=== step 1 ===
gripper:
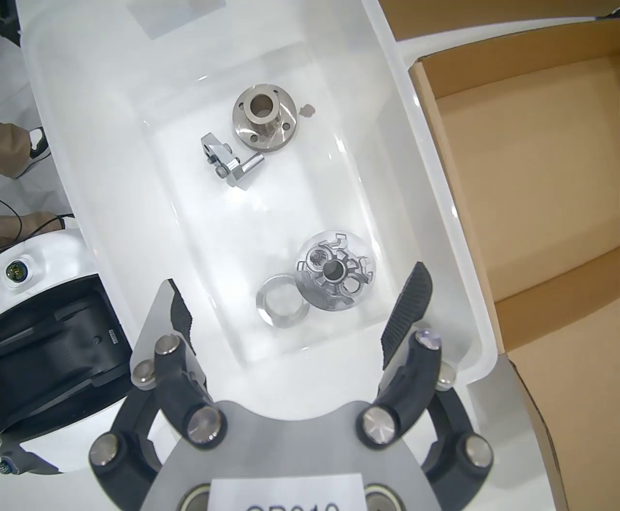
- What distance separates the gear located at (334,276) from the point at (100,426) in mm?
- 617 millimeters.
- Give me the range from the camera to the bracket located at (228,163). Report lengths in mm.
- 196 millimeters.
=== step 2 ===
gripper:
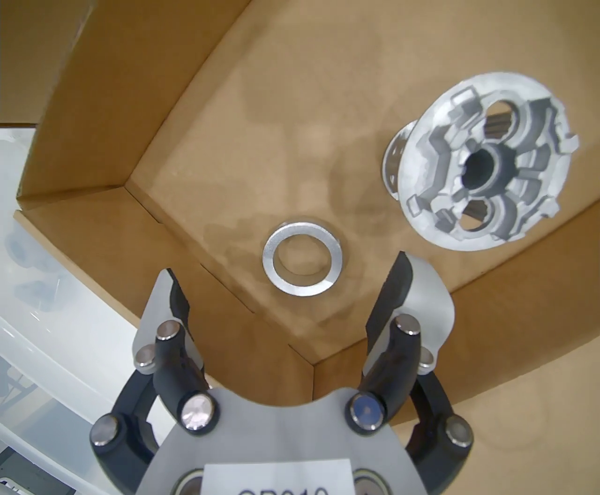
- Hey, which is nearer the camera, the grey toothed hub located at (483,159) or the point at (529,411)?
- The grey toothed hub located at (483,159).
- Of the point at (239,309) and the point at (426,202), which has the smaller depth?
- The point at (426,202).
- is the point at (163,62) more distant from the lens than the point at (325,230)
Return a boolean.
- False
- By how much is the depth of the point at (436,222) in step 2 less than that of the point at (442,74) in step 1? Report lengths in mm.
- 90 millimeters.
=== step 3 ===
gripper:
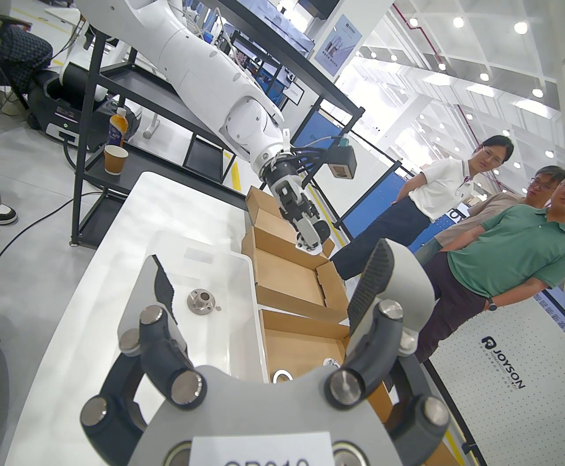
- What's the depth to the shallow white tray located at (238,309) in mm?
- 405 millimeters.
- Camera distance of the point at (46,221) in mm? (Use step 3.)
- 838 millimeters.
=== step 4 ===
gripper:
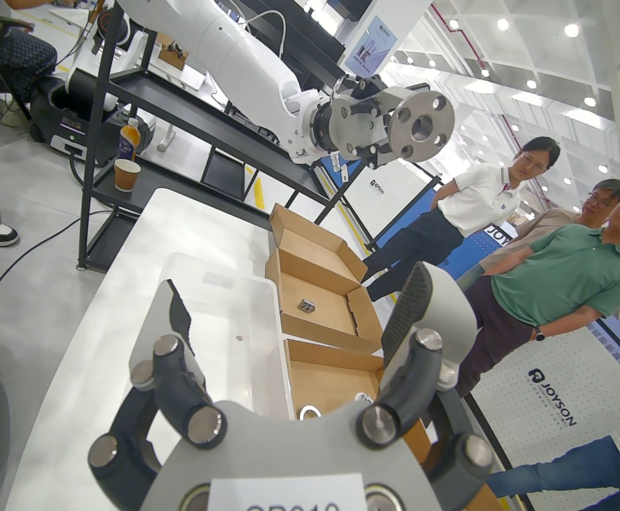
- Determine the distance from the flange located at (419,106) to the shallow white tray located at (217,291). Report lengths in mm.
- 410 millimeters.
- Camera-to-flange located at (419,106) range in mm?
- 188 millimeters.
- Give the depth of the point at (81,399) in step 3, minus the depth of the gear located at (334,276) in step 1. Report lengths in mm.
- 57 millimeters.
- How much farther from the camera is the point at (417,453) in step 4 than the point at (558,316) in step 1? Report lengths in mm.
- 258 millimeters.
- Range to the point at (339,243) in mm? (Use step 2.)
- 148 millimeters.
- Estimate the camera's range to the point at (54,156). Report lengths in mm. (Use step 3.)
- 1061 millimeters.
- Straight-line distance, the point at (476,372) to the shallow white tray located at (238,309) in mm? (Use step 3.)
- 1890 millimeters.
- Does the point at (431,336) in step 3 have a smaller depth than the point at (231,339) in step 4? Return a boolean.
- False
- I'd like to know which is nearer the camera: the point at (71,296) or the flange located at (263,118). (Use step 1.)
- The flange located at (263,118).
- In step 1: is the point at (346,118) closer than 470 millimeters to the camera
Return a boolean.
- True
